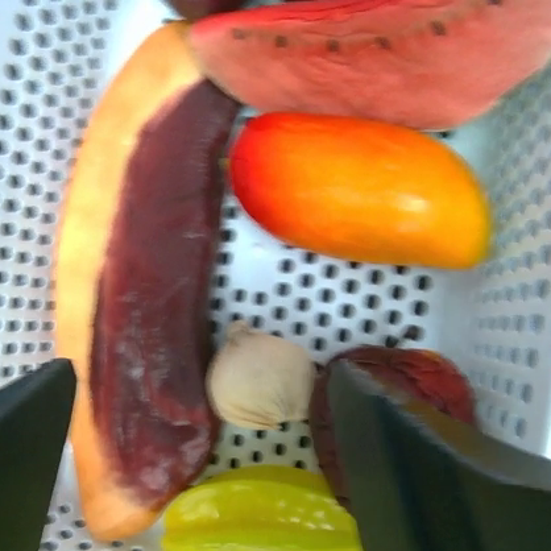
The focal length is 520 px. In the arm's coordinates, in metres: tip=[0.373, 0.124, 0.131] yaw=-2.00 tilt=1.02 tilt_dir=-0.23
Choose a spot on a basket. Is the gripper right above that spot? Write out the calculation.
Basket: pixel (520, 322)
Spot straight below the gripper: (256, 376)
Error right in the image ~ 0.101 m
Error up in the image ~ 0.021 m
Image right, in the arm's axes = (cos(yaw), sin(yaw)) = (cos(-2.00), sin(-2.00)) = (-0.416, -0.909)
Image up, in the arm's axes = (-sin(yaw), cos(yaw)) = (0.909, -0.416)
Move = error right * image right + error up * image up = 0.101 * (-0.416, -0.909) + 0.021 * (0.909, -0.416) = (-0.023, -0.101) m
Target = tip + move = (0.373, 0.124) + (-0.023, -0.101) = (0.350, 0.023) m
Distance to move = sqrt((-0.023)**2 + (-0.101)**2) = 0.104 m
Lined up (within 0.02 m)? 0.104 >= 0.02, so no
